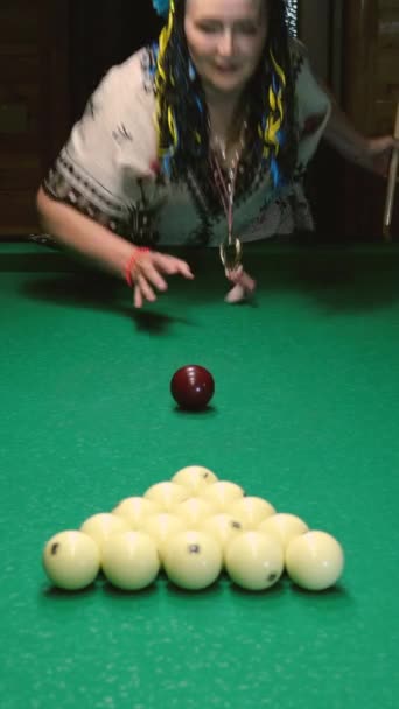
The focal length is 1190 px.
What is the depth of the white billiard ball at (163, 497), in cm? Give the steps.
Endpoints: (153, 485), (178, 504)
Real size ~ 3.2 cm
Size in the image = sqrt((178 - 153)**2 + (504 - 485)**2) = 31 px
Depth = focal length * real size / size in the image = 1190 * 3.2 / 31 = 122.8 cm
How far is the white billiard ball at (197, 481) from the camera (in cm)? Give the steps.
Endpoints: (171, 480), (217, 480)
Real size ~ 4.9 cm
Size in the image = 217 - 171 = 46 px
Depth = focal length * real size / size in the image = 1190 * 4.9 / 46 = 126.8 cm
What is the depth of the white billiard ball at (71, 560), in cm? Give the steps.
Endpoints: (71, 530), (71, 591)
Real size ~ 5.3 cm
Size in the image = 591 - 530 = 61 px
Depth = focal length * real size / size in the image = 1190 * 5.3 / 61 = 103.4 cm
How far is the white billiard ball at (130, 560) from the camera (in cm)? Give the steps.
Endpoints: (130, 530), (130, 591)
Real size ~ 5.3 cm
Size in the image = 591 - 530 = 61 px
Depth = focal length * real size / size in the image = 1190 * 5.3 / 61 = 103.4 cm
